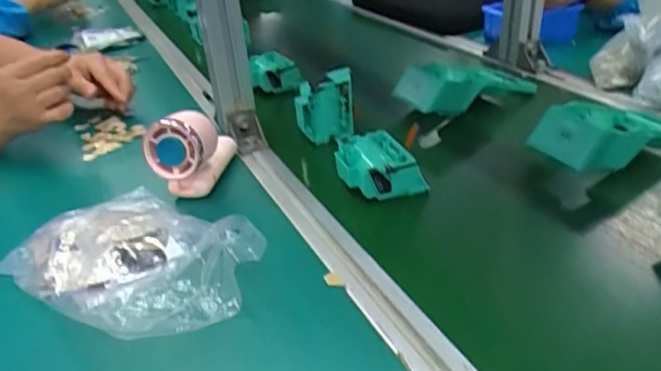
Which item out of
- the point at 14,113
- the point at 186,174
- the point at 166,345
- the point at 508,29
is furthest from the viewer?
the point at 508,29

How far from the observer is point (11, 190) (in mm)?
677

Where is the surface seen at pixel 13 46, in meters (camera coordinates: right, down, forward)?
(-0.470, -0.205, 0.806)

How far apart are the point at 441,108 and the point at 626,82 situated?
0.263m

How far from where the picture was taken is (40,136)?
25.28 inches

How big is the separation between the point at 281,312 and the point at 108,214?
187 mm

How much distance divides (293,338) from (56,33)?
985 millimetres

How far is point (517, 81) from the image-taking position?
0.717 metres

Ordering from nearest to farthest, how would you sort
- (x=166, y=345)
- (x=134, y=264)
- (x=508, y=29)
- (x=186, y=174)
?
(x=166, y=345) < (x=134, y=264) < (x=186, y=174) < (x=508, y=29)

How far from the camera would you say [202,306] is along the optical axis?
0.410 m

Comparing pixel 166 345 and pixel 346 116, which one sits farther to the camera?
pixel 346 116

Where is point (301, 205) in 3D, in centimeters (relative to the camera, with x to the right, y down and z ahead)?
(-2.8, 1.9, 52.0)

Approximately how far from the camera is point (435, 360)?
0.355 meters

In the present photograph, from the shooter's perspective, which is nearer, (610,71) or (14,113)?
(14,113)

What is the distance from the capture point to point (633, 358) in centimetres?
57.1

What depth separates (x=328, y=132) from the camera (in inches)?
25.96

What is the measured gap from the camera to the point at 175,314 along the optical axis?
0.409 meters

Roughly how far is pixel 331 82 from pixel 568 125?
256 mm

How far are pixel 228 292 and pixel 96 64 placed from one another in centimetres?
43.0

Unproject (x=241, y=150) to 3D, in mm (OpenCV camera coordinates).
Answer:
(-103, -40, 632)

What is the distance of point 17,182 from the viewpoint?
0.669 meters

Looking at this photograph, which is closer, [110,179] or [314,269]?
[314,269]

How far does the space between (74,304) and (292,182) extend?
22.9 centimetres
